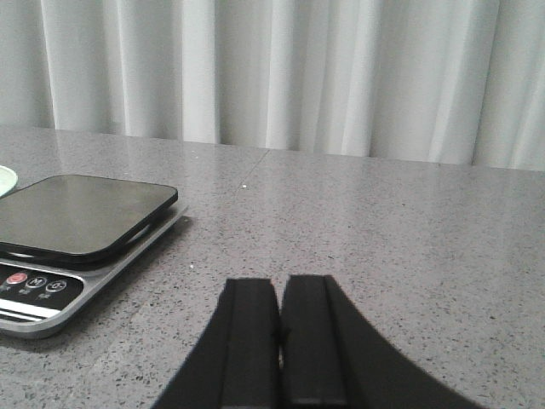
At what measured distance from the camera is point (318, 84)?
2.246ft

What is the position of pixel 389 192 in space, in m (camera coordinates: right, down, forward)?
(0.151, -0.003, 0.530)

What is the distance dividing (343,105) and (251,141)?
169 millimetres

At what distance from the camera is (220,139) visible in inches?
29.01

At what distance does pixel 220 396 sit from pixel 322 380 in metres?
0.018

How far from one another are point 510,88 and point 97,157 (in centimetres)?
62.0

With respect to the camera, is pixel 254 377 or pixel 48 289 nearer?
pixel 254 377

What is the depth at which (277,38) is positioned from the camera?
652 mm

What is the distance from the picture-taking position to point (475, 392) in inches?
9.02

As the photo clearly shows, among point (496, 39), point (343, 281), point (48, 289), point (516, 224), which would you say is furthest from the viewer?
point (496, 39)

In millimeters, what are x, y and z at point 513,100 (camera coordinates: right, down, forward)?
(366, -141, 634)

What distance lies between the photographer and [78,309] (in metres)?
0.256

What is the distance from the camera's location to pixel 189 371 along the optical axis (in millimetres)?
71

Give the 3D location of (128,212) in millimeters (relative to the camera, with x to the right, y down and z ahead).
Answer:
(-116, 15, 345)

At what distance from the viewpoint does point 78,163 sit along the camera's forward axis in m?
0.589

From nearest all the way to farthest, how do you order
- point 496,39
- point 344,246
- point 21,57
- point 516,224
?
point 344,246, point 516,224, point 496,39, point 21,57

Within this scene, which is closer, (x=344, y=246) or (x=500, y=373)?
(x=500, y=373)

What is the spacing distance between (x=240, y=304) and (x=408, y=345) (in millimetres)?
206

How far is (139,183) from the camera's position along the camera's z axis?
1.342ft

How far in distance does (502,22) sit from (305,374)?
682 millimetres

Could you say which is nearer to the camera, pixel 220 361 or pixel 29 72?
pixel 220 361

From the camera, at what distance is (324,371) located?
74 millimetres

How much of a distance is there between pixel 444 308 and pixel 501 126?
0.460 meters
